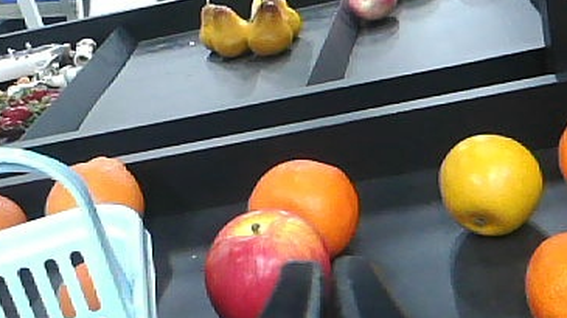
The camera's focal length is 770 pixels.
Which way should the camera pan to bring the lemon to the middle of the frame: left or right?
right

If you had to point to where the lemon isn't, would you point left or right of centre?
left

